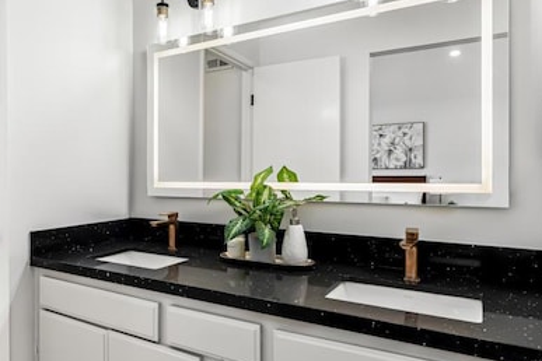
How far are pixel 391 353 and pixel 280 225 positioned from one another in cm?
84

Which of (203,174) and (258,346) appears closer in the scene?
(258,346)

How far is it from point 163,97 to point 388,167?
118 centimetres

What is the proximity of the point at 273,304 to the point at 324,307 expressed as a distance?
0.46 feet

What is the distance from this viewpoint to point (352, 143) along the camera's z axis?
5.42 ft

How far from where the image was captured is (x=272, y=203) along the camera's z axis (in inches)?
65.1

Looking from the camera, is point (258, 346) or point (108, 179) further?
point (108, 179)

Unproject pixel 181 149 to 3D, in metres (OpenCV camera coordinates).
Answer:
(-0.45, -0.16, 2.07)

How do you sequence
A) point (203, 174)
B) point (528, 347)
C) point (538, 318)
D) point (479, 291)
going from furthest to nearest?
point (203, 174) > point (479, 291) > point (538, 318) > point (528, 347)

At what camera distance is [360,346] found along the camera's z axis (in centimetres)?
108

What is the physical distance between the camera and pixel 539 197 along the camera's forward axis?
1391 millimetres

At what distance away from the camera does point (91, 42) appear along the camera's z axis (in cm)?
197

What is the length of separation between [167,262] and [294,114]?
2.77 ft

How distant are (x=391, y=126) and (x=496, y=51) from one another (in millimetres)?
394

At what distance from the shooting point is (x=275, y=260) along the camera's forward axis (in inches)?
63.8

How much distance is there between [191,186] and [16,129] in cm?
80

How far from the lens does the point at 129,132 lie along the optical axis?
2.22 metres

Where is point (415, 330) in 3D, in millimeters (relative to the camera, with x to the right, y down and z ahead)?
(326, 345, 1003)

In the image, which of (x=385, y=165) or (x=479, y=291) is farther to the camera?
(x=385, y=165)

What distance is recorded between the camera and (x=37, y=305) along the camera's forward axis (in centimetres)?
172

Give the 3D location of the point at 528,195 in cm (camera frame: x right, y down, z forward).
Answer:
(81, 5, 141)

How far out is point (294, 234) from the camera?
1595 millimetres

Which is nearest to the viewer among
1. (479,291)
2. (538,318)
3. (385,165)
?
(538,318)
